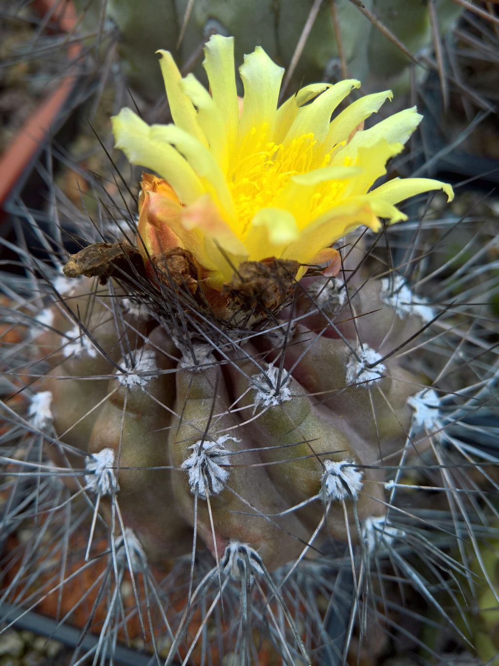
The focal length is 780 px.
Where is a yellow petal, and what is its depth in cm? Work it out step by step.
Location: (223, 81)
Edges: (216, 34), (232, 148)
Size in pixels = √((232 − 216)² + (148 − 34)²) = 115 px
Physical size ≈ 1.5 cm
Depth = focal length × physical size / size in pixels = 780 × 1.5 / 115 = 10.2 cm
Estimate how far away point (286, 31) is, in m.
0.14
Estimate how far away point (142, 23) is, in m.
0.15
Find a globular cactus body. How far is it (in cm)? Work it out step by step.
Location: (227, 426)
Edges: (40, 386), (397, 450)
Size in pixels = √((397 − 40)² + (450 − 386)²) = 363 px
Physical size ≈ 5.3 cm
Depth = focal length × physical size / size in pixels = 780 × 5.3 / 363 = 11.4 cm
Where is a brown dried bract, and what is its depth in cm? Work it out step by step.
Location: (105, 262)
Edges: (63, 267), (142, 260)
Size in pixels = √((142 − 63)² + (267 − 260)²) = 79 px
Physical size ≈ 1.1 cm
Depth = focal length × physical size / size in pixels = 780 × 1.1 / 79 = 10.9 cm
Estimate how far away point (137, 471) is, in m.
0.11
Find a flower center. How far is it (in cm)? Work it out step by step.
Location: (273, 173)
Edges: (229, 186), (330, 156)
Size in pixels = √((330 − 229)² + (186 − 156)²) = 105 px
Physical size ≈ 1.4 cm
Depth = focal length × physical size / size in pixels = 780 × 1.4 / 105 = 10.4 cm
